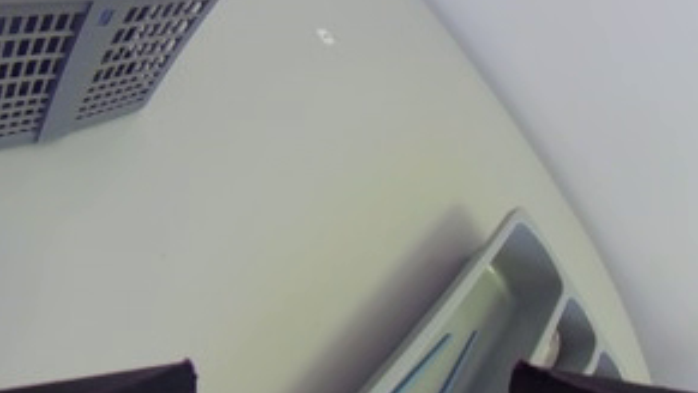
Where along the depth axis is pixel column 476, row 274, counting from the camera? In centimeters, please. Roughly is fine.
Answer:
38
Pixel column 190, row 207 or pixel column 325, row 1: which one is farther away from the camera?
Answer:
pixel column 325, row 1
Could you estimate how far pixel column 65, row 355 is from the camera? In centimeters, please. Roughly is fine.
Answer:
23
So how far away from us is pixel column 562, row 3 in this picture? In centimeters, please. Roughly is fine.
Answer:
64
